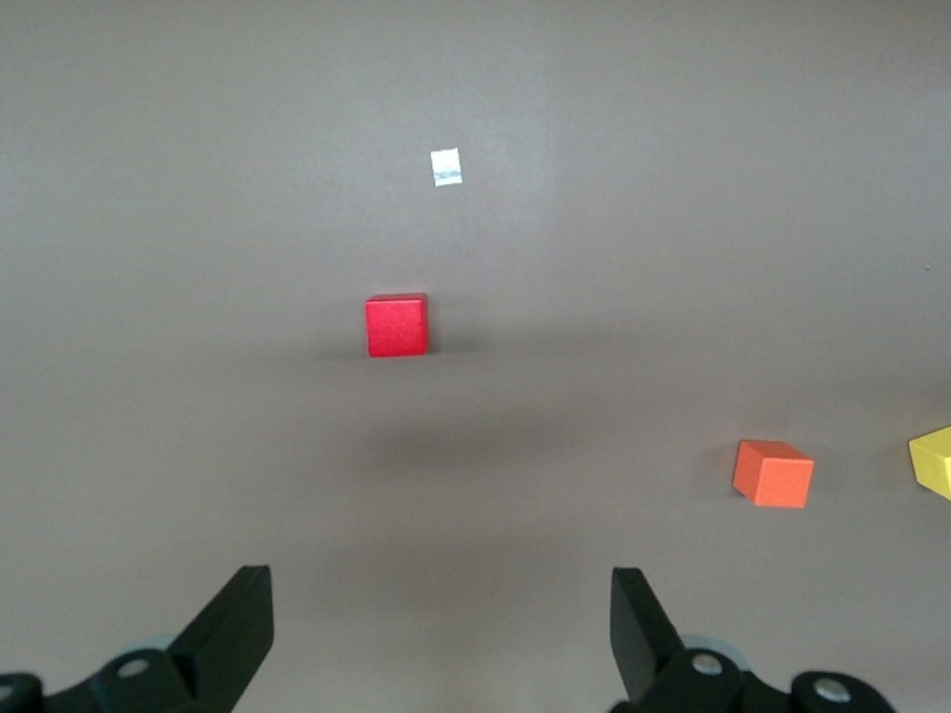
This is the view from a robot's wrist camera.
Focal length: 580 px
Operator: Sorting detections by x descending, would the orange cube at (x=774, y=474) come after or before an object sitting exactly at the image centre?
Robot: before
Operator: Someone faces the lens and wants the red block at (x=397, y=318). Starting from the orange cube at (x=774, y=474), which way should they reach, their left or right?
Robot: right
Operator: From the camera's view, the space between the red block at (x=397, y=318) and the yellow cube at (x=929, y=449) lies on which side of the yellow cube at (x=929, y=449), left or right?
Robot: left
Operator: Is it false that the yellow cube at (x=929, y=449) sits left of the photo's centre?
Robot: yes
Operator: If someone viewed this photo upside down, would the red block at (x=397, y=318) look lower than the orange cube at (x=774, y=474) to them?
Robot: yes
